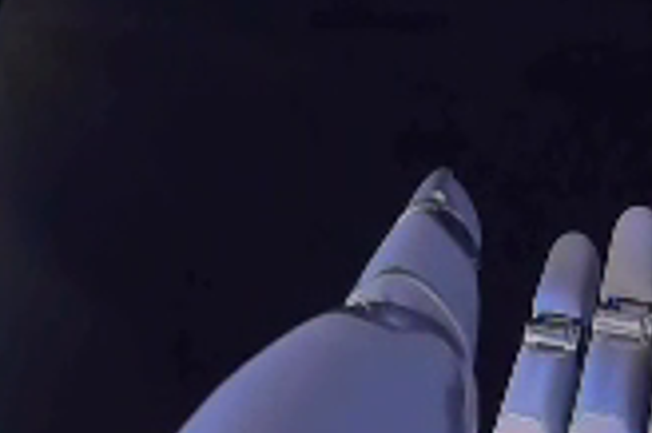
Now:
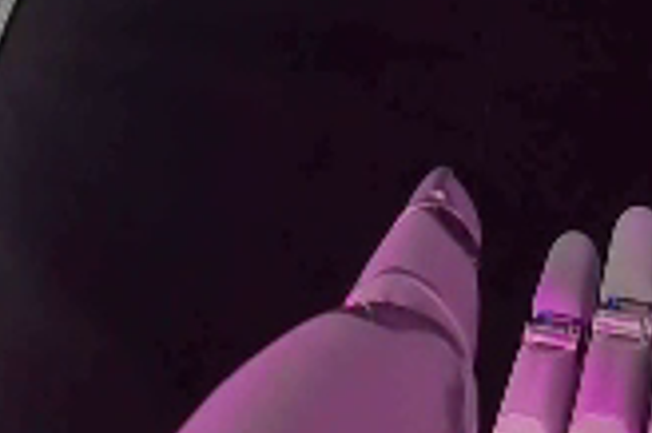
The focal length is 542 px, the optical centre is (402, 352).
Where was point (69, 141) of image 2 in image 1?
[62, 111]
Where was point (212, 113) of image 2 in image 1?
[206, 83]
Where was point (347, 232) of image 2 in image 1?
[339, 200]
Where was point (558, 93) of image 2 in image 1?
[548, 66]
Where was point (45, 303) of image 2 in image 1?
[39, 273]
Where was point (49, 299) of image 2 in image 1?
[43, 269]
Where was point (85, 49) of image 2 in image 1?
[78, 20]
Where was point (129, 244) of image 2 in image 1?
[122, 213]
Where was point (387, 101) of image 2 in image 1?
[379, 72]
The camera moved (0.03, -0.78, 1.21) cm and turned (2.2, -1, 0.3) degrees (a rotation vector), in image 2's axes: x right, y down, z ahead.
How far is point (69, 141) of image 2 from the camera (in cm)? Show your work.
In image 1: (62, 111)
Lens distortion: too large to triangulate
Depth ~ 87.7 cm
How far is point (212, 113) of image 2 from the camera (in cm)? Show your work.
In image 1: (206, 83)
Lens distortion: too large to triangulate
Depth ~ 74.9 cm
